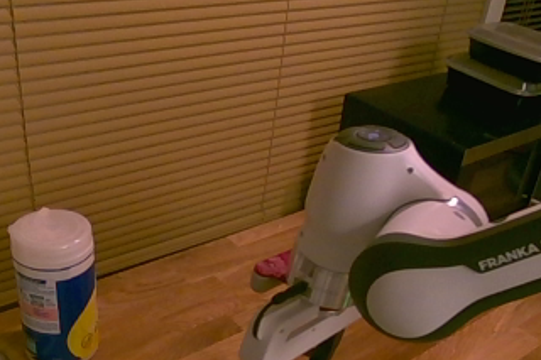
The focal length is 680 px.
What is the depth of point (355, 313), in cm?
78.9
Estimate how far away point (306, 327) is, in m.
0.719
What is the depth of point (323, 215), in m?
0.642
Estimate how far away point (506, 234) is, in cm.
50.9
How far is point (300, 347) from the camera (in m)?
0.729
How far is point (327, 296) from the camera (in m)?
0.684
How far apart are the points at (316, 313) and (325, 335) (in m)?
0.057
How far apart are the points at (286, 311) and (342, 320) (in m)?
0.115
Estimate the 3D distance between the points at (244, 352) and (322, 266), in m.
0.122
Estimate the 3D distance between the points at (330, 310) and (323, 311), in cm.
0.7
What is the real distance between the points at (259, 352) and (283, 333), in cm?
3.1
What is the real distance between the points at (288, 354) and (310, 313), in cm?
5.2
